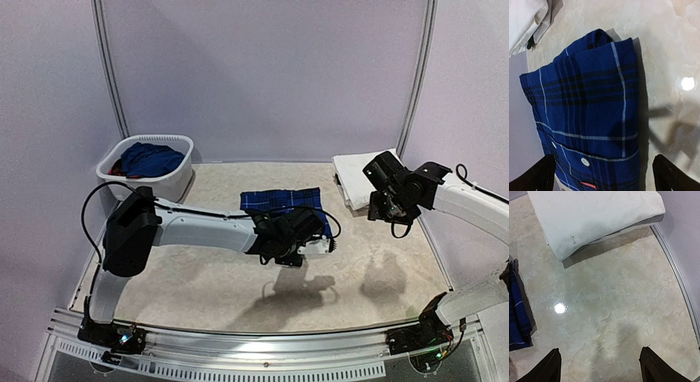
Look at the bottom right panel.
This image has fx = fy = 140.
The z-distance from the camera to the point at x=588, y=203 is 231 mm.
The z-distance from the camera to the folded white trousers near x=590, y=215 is 230 mm.
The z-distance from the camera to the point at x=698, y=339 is 279 mm.
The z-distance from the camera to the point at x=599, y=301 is 275 mm.
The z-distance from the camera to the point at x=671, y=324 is 281 mm.
